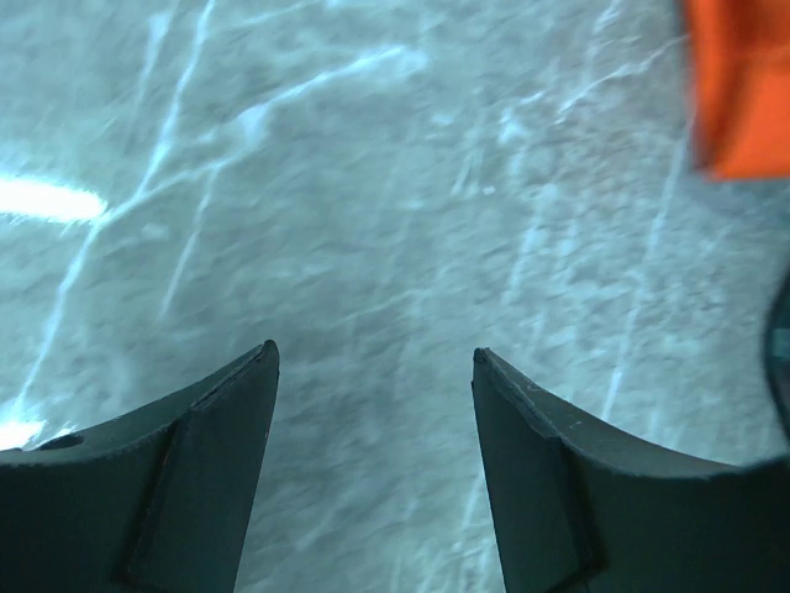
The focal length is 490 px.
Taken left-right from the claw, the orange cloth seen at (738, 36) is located 23 cm to the right.
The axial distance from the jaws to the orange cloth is 25 cm.
